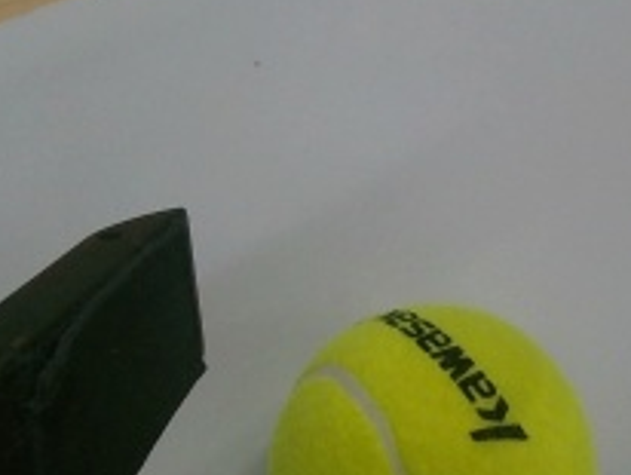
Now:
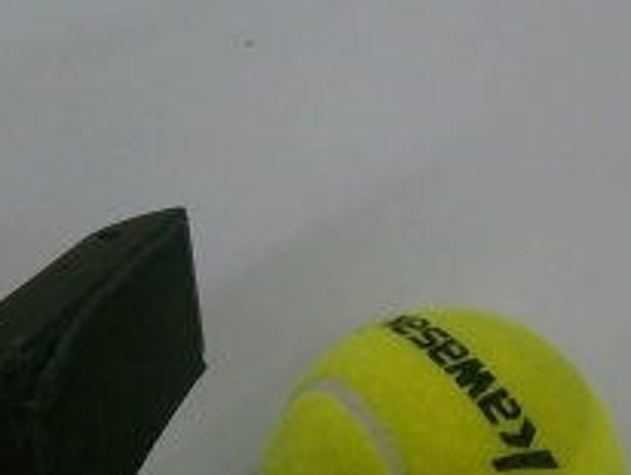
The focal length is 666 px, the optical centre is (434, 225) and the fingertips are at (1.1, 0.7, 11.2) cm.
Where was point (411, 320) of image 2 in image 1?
[402, 314]
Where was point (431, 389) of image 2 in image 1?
[418, 372]
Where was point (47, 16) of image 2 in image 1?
[71, 41]
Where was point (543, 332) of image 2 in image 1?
[528, 329]
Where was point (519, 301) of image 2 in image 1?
[505, 300]
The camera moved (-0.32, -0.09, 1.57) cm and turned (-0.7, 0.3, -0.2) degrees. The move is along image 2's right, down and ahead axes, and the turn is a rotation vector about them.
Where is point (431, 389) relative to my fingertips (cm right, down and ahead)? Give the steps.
Same point in image 1: (418, 372)
Lens distortion: small
With the camera's turn undone = (418, 372) rotated by (0.7, -0.3, 0.2) degrees = (414, 363)
Parallax in y = 363 - 389 = -26 px
Pixels from centre = 363 - 225 = 138 px
Depth = (focal length × move down - pixels from centre × move ahead) / parallax = (666 × (-0.09) - 138 × 1.57) / (-26) = (-59.94 - 216.66) / (-26) = -276.6 / (-26) = 10.6 cm
Right of the camera = (x - centre x) × depth / focal length = (431 - 434) × 10.6 / 666 = 0.0 cm
Down from the camera = (y - centre y) × depth / focal length = (389 - 225) × 10.6 / 666 = 2.6 cm
From the fingertips = (right, down, depth) - fingertips = (0.0, 2.6, 10.6) - (1.1, 0.7, 11.2) = (-1.1, 1.9, -0.6) cm
Between the fingers? maybe
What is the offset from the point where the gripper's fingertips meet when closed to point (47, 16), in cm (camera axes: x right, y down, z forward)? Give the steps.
Same point in image 1: (71, 41)
Lens distortion: small
With the camera's turn undone = (71, 41) rotated by (0.7, -0.3, 0.2) degrees = (66, 30)
Parallax in x = 66 - 47 = 19 px
Pixels from centre = 66 - 434 = -368 px
Depth = (focal length × move right - pixels from centre × move ahead) / parallax = (666 × (-0.32) - (-368) × 1.57) / 19 = (-213.12 - (-577.76)) / 19 = 364.64 / 19 = 19.2 cm
Right of the camera ≈ -11.3 cm
Down from the camera ≈ -6.1 cm
From the fingertips = (right, down, depth) - fingertips = (-11.3, -6.1, 19.2) - (1.1, 0.7, 11.2) = (-12.4, -6.8, 8.0) cm
Between the fingers? no
